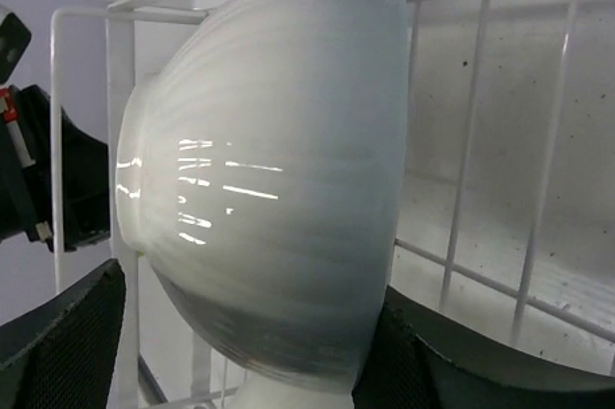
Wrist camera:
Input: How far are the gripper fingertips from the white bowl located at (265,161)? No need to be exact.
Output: 47 millimeters.
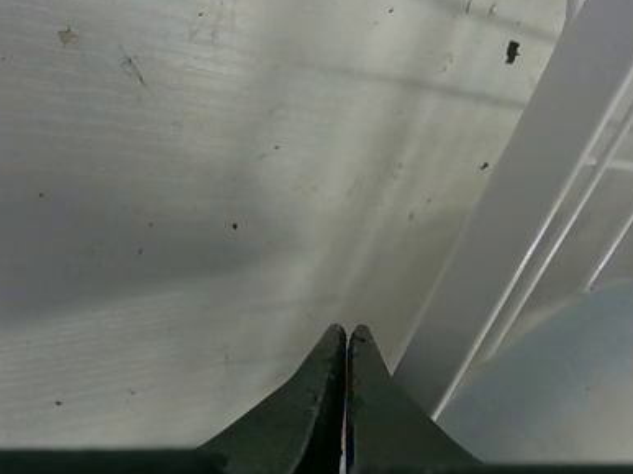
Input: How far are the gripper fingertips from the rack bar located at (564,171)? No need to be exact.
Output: 68 millimeters.
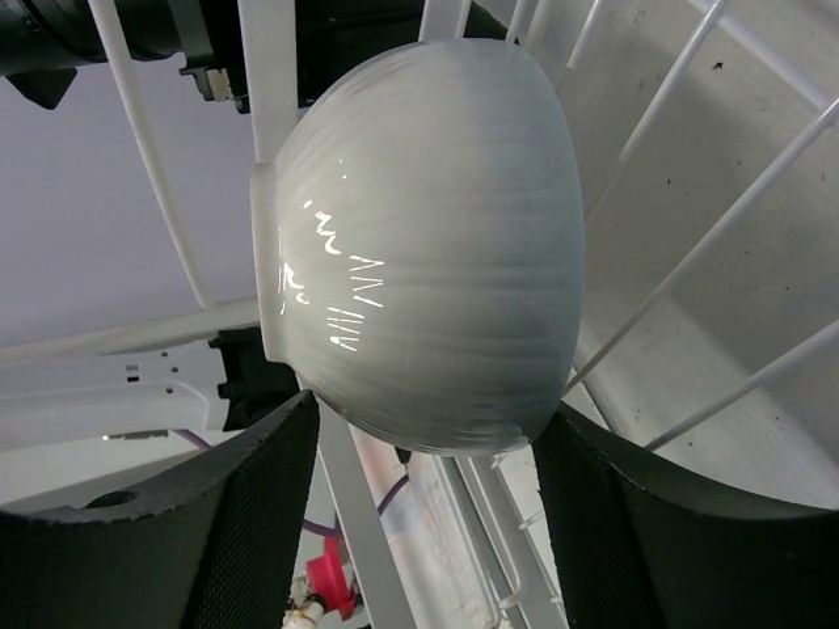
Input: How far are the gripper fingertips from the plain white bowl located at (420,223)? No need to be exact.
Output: 60 millimeters.
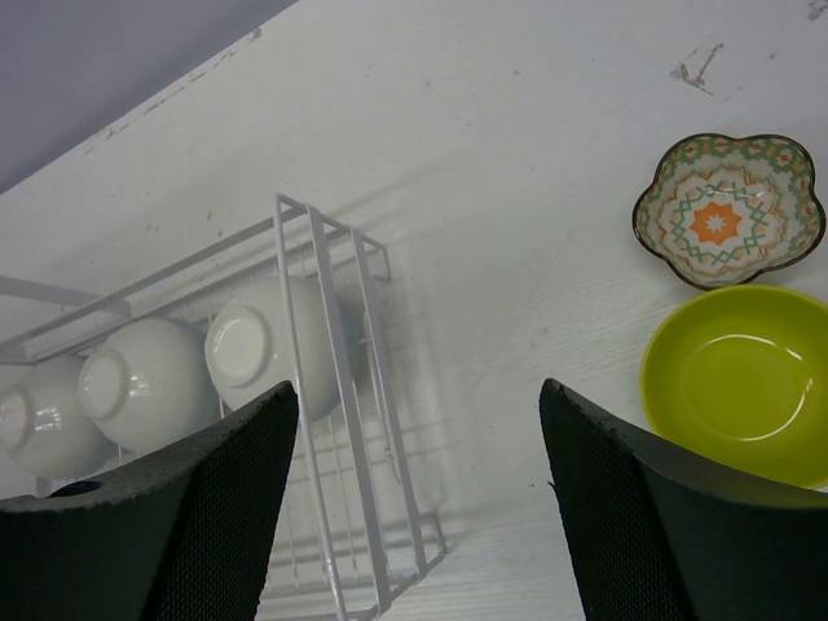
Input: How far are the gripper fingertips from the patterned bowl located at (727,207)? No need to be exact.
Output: 280 millimeters.
